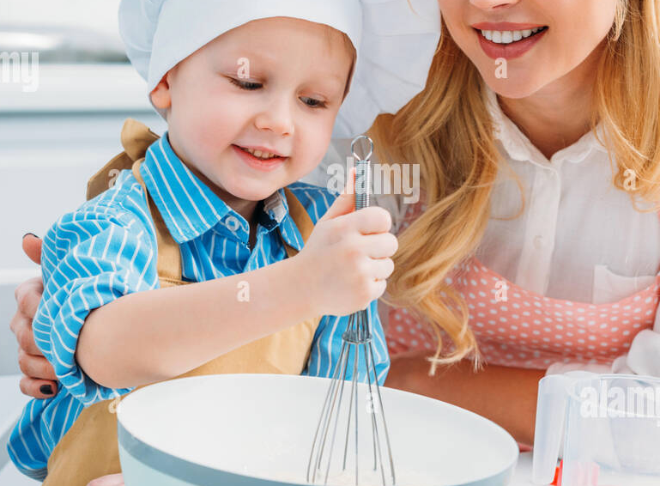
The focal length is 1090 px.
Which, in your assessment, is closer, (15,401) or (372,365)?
(372,365)

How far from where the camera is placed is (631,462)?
0.68 m

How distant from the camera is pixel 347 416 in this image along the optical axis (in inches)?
28.8

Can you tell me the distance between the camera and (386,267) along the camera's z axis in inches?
24.8

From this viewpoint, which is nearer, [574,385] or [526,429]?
[574,385]

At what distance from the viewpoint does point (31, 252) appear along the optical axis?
1.04 meters

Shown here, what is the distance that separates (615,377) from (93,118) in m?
1.23

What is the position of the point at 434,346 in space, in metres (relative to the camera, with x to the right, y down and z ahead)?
(0.11, 0.11, 1.14)

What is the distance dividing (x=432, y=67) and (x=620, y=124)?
0.64 feet

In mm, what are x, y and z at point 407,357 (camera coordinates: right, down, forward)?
(79, 118, 1121)

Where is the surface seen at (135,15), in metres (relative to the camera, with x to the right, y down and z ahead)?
(-0.16, -0.19, 0.90)

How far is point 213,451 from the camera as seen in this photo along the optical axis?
0.70 meters

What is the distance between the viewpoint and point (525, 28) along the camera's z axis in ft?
3.10

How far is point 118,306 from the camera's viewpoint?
0.70 m

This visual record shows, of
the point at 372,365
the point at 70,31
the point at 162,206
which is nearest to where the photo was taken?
the point at 372,365

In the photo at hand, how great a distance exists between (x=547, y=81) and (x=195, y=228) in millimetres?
347

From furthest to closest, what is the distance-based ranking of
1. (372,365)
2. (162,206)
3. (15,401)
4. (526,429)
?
(15,401)
(526,429)
(162,206)
(372,365)

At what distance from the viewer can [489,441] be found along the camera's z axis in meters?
0.65

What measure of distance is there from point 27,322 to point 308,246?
0.36 metres

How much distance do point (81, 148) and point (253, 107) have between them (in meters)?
1.05

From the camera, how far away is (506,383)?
104 cm

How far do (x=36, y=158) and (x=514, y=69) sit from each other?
1.00 metres
